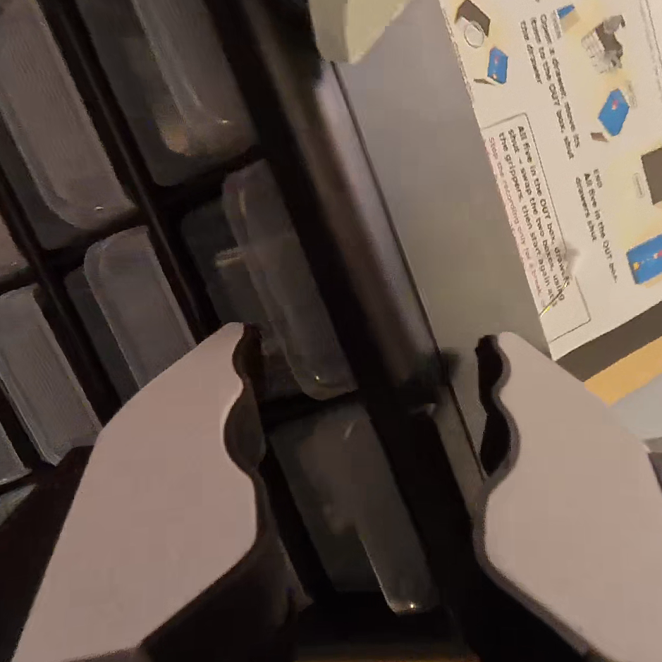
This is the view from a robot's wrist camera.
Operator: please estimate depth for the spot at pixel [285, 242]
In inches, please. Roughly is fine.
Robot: Along the camera's viewing axis, the spot at pixel [285, 242] is 5in out.
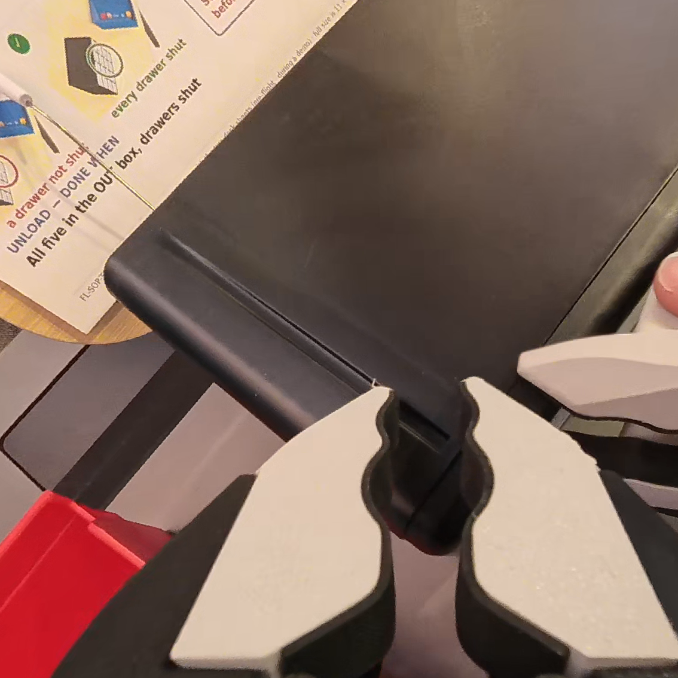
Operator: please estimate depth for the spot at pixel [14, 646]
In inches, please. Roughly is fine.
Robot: Along the camera's viewing axis, the spot at pixel [14, 646] is 12in out.
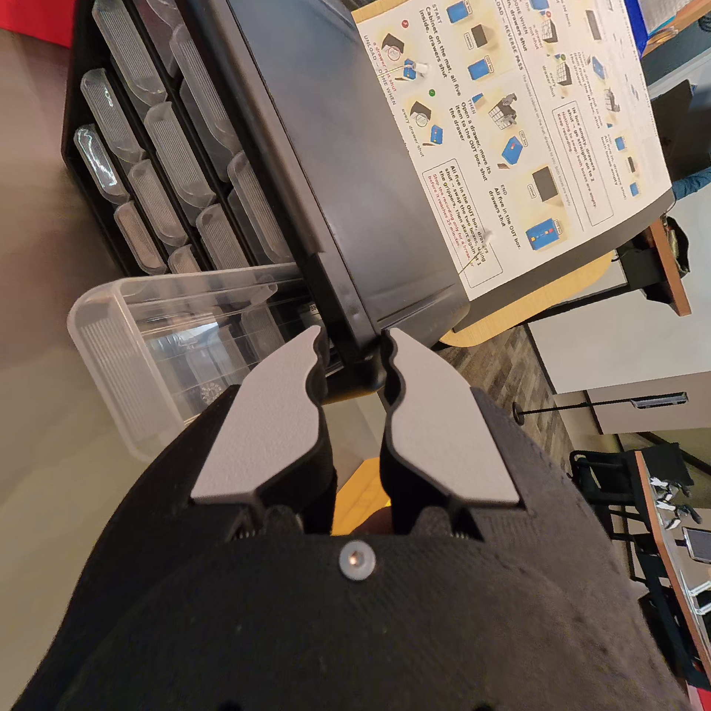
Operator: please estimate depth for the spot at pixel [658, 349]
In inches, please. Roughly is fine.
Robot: Along the camera's viewing axis, the spot at pixel [658, 349] is 136in out.
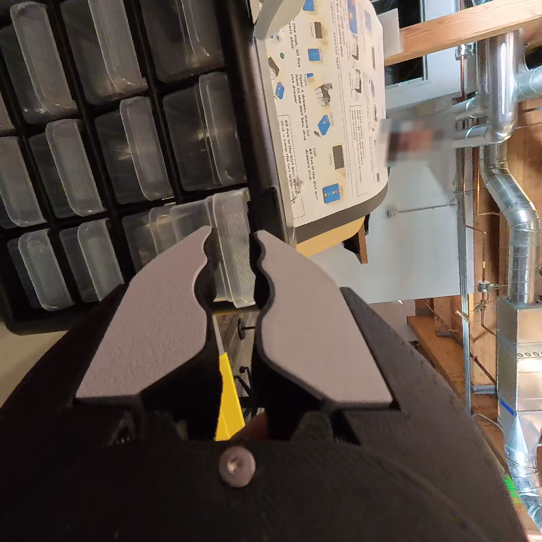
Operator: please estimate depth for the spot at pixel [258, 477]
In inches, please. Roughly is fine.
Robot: Along the camera's viewing axis, the spot at pixel [258, 477] is 2in out.
